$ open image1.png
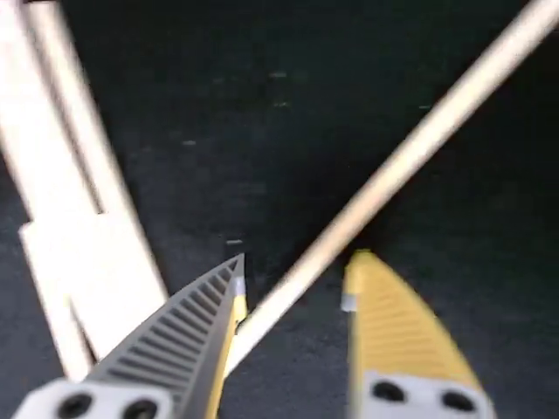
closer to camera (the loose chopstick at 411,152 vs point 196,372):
Point 196,372.
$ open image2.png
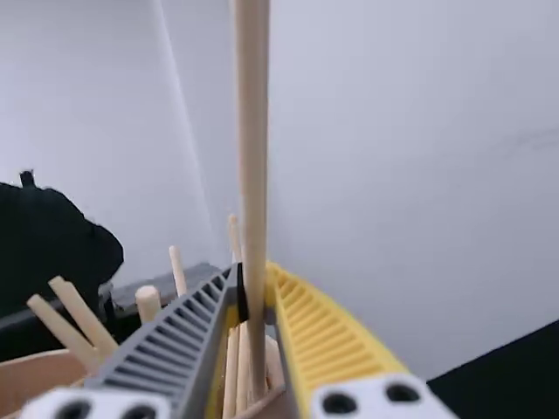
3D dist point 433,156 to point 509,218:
18.1 centimeters.
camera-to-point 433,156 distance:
78.2 centimeters.
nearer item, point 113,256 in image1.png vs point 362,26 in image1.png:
Point 362,26 in image1.png.
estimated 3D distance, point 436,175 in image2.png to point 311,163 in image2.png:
43.1 centimeters.
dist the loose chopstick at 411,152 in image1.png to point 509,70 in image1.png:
2.8 centimeters.
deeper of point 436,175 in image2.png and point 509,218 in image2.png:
Point 436,175 in image2.png.
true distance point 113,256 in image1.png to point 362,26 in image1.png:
9.4 centimeters.
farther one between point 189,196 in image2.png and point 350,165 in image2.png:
Point 189,196 in image2.png.
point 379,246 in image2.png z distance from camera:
96.6 centimeters.
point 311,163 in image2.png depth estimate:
115.7 centimeters.
